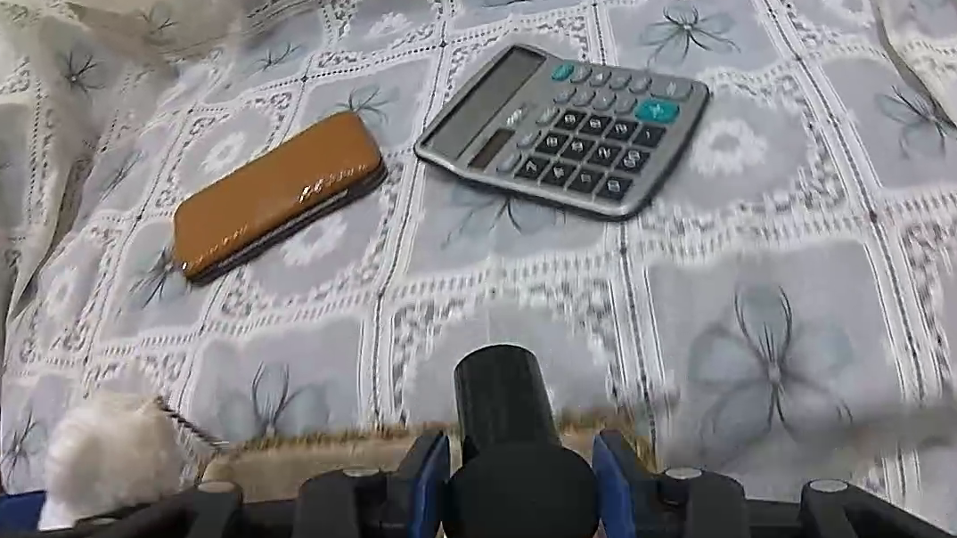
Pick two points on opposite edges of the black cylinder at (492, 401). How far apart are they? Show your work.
Actual span ≈ 1.9 cm
Opposite edges: (457, 408), (545, 391)
Span in the image = √((545 − 457)² + (408 − 391)²) = 90 px
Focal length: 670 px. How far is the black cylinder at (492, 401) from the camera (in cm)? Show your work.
Distance from the camera = focal length × actual span ÷ span in the image = 670 × 1.9 ÷ 90 = 14.1 cm
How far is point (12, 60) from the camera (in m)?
0.461
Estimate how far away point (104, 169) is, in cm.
54.6
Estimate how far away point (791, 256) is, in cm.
28.1
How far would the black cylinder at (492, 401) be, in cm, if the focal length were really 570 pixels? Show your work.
Distance from the camera = focal length × actual span ÷ span in the image = 570 × 1.9 ÷ 90 = 12.0 cm
